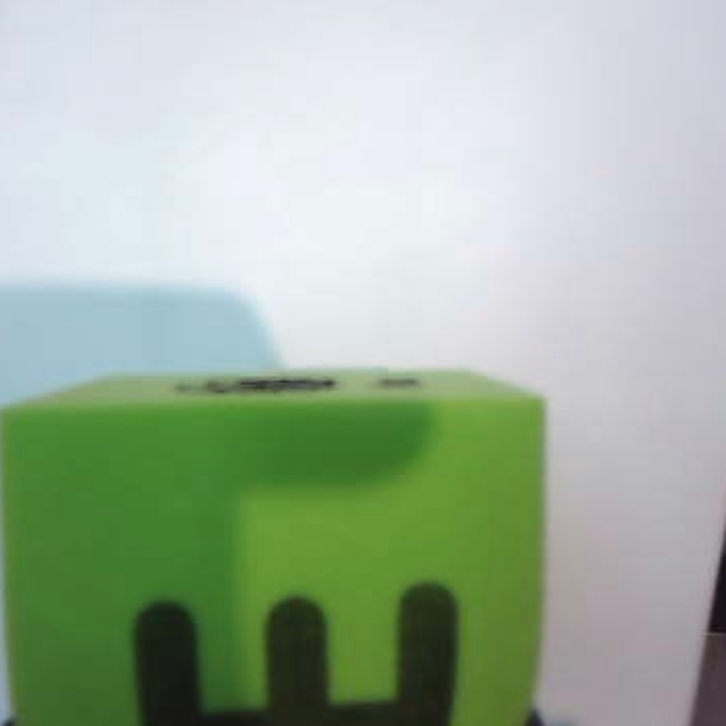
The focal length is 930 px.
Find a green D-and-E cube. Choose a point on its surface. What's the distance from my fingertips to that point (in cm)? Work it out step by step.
Where the fingertips would meet: at (282, 703), depth: about 9.5 cm
Green D-and-E cube: at (270, 578), depth: about 8.6 cm
Forward = object depth - fingertip depth = 8.6 - 9.5 = -0.9 cm
Right of the fingertips: about 0.0 cm
Down from the fingertips: about -1.5 cm
Straight-line distance = sqrt(forward^2 + right^2 + down^2) = sqrt((-0.9)^2 + 0.0^2 + (-1.5)^2) = 1.7 cm
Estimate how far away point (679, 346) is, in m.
0.186
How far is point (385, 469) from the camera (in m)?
0.087
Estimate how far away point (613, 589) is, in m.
0.188
